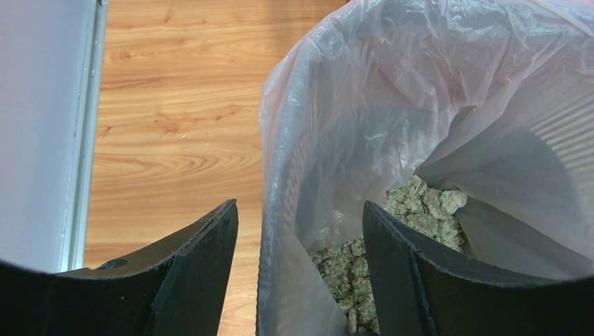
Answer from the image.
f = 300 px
The distance from the surface at 34,124 to the bag at 419,104 is 46.3 cm.
In terms of distance to the camera, between the bag at 419,104 and the surface at 178,136 the larger belongs to the surface at 178,136.
From the viewpoint of this photo, the surface at 293,257 is 13.7 cm away.
Going straight from the surface at 389,243 to the surface at 473,236 covers 28.3 cm.
The camera sees the surface at 417,225 at a depth of 36.2 cm.
The estimated distance from the surface at 417,225 to the surface at 178,136 is 34.2 cm.
A string stretched from the surface at 293,257 to the surface at 112,153 would measure 38.8 cm.
Seen from the camera, the surface at 112,153 lies at a depth of 41.7 cm.
